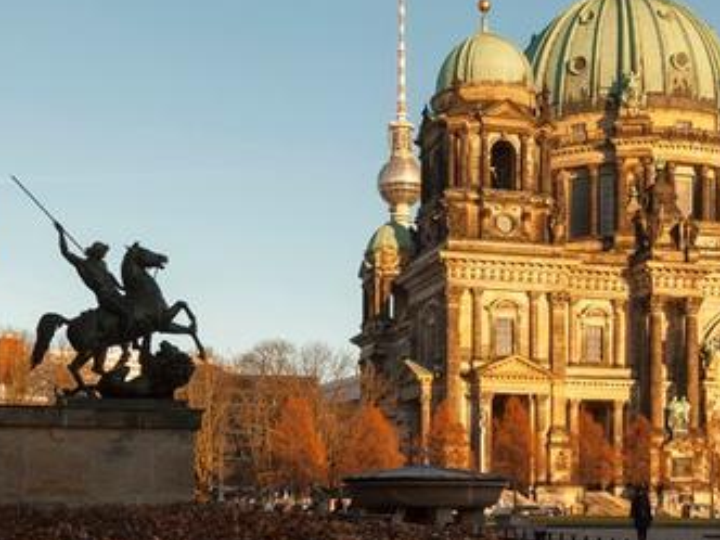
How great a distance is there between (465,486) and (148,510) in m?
9.56

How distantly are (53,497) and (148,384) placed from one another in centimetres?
306

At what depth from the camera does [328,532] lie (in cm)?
1659

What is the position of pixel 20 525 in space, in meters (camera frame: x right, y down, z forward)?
(-3.87, 2.92, 16.87)

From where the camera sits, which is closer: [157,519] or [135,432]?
[157,519]

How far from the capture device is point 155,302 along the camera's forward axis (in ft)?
101

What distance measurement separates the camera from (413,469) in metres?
30.9

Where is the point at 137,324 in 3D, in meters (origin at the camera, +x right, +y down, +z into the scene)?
(-4.59, 1.12, 30.58)

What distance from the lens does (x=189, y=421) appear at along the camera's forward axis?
28910mm

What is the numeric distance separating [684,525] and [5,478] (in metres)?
40.7

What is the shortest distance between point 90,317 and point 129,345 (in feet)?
3.47

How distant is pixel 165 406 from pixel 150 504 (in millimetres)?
3318

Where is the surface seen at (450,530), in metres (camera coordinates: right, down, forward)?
(1.25, 3.60, 20.37)

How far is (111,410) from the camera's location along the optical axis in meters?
28.8

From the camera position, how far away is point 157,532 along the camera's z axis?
1625cm

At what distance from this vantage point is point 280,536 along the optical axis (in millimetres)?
16039

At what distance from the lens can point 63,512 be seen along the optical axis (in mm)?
20962

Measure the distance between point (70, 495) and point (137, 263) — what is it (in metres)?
5.37

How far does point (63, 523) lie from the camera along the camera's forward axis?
17.1m

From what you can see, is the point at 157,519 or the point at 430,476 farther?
the point at 430,476
